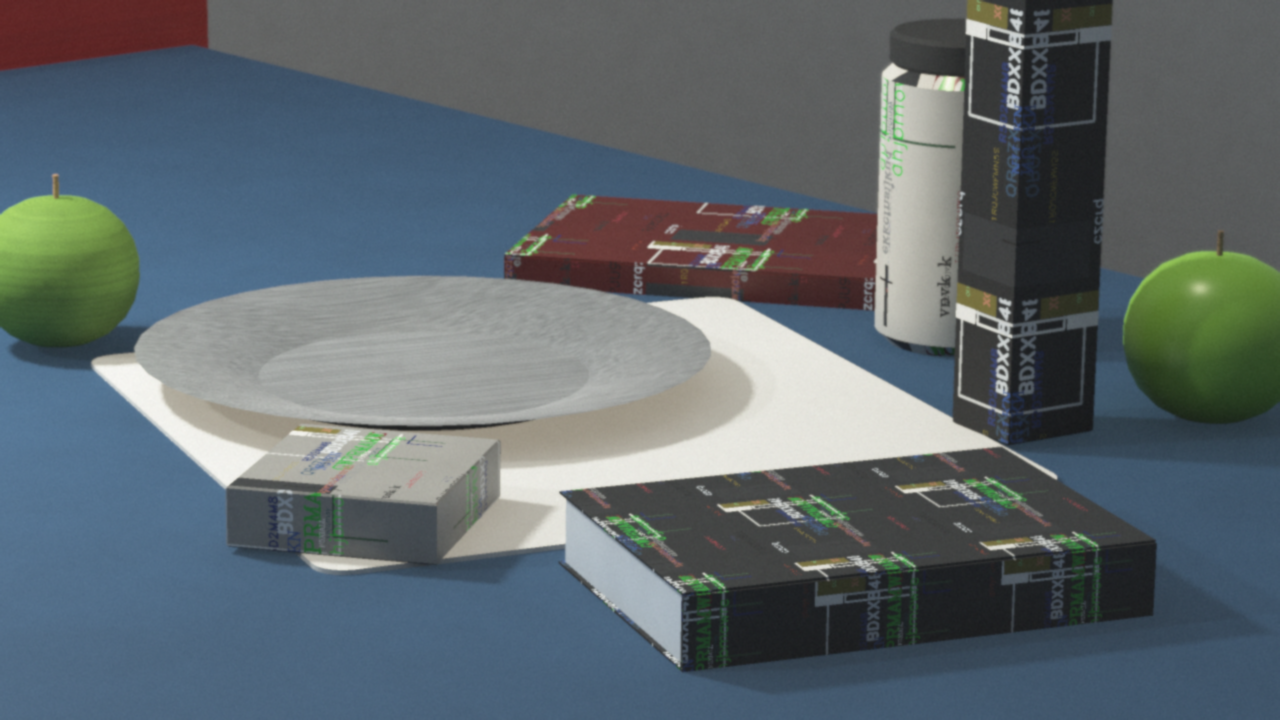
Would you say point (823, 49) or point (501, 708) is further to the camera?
point (823, 49)

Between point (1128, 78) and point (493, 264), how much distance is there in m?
3.382

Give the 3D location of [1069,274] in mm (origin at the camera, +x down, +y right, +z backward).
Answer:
(-34, 171, -1489)

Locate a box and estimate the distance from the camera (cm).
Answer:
[364,494], 134.1 cm

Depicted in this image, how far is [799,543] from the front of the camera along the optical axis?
1286 millimetres

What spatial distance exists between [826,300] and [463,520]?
38.5 cm

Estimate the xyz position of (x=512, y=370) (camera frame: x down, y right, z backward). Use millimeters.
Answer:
(4, -54, -1578)

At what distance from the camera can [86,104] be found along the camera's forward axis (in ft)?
7.035

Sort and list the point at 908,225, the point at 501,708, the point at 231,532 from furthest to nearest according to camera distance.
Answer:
1. the point at 908,225
2. the point at 231,532
3. the point at 501,708

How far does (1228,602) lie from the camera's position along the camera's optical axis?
4.317 ft

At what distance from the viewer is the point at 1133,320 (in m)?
1.522

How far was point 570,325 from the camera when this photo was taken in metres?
1.630

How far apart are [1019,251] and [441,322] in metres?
0.294

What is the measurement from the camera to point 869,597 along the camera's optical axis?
1.258 metres

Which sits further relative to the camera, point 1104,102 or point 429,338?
point 429,338

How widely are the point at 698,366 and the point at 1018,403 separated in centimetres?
13.7

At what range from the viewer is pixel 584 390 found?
5.068 ft

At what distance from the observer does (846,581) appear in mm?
1253
